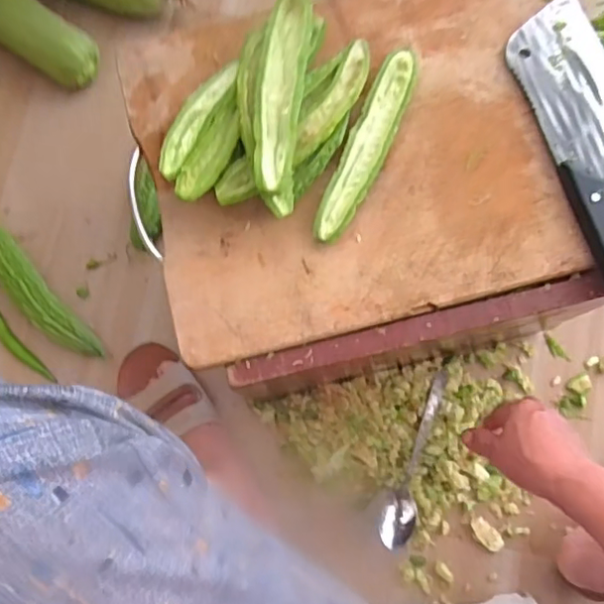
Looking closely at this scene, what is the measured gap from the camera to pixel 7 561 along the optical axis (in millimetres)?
253

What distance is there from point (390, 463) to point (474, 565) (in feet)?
0.465

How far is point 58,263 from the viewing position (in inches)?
29.19

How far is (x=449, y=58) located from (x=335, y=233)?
185 millimetres

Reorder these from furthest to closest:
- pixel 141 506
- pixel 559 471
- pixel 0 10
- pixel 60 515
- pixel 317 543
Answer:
1. pixel 0 10
2. pixel 317 543
3. pixel 559 471
4. pixel 141 506
5. pixel 60 515

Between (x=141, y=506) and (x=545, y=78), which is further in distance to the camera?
(x=545, y=78)

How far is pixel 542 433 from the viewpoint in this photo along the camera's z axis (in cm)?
46.6

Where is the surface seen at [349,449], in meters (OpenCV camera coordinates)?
(0.053, 0.165, 0.667)

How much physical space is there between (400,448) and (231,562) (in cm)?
36.0

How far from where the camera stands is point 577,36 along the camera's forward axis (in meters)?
0.513

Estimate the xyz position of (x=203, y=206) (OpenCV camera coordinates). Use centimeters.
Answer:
(-8.1, -7.8, 49.5)

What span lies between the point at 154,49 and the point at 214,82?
79 millimetres

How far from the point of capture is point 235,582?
1.087ft

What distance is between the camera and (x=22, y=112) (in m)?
0.779

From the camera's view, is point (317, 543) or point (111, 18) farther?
point (111, 18)

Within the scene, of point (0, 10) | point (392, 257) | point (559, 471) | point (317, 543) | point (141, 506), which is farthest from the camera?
point (0, 10)

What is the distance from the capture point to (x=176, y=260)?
490 millimetres

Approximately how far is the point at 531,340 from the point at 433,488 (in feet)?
0.676

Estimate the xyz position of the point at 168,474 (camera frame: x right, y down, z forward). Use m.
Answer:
(-0.074, 0.095, 0.329)

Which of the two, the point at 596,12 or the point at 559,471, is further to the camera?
the point at 596,12

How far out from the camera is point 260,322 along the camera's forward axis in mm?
480

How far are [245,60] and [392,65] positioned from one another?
0.122 meters

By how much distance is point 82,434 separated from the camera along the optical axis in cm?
30.3
